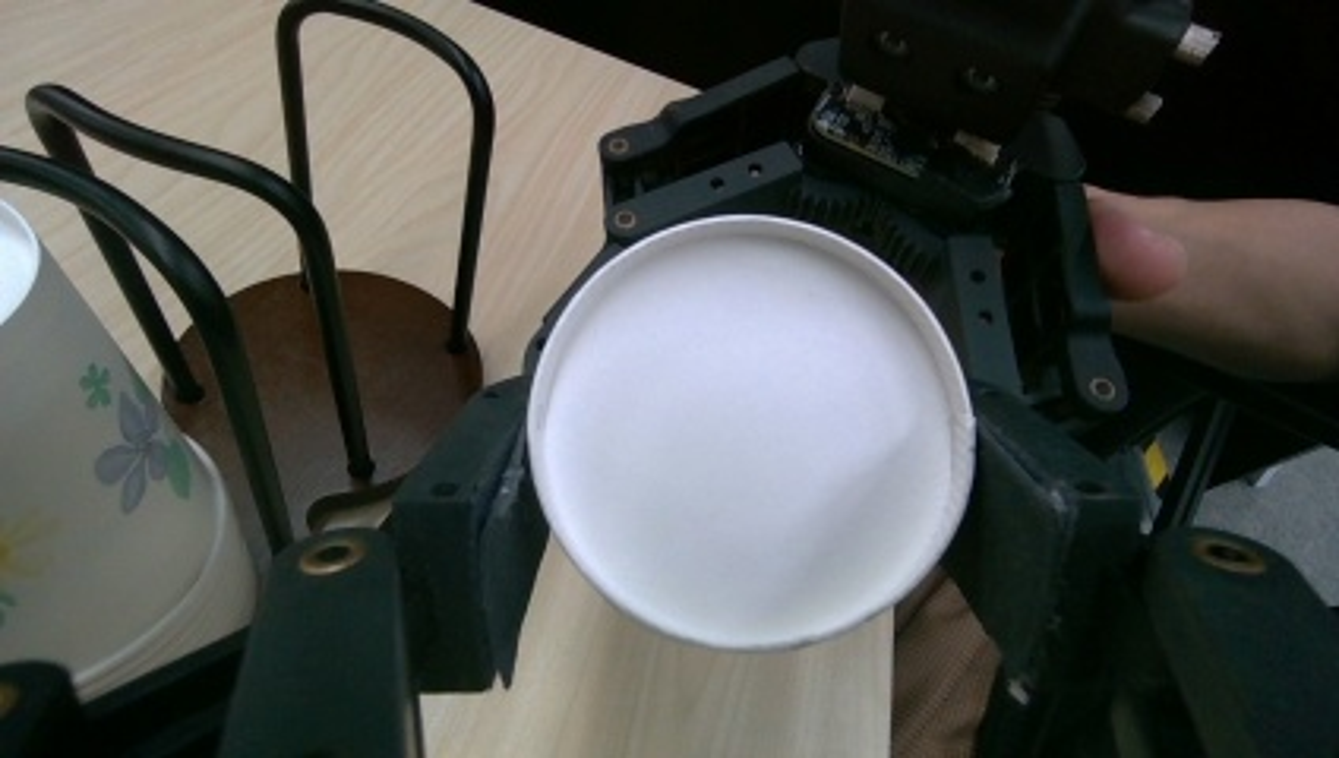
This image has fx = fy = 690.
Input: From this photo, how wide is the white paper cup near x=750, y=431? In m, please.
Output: 0.052 m
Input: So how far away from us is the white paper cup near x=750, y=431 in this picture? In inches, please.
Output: 3.3 in
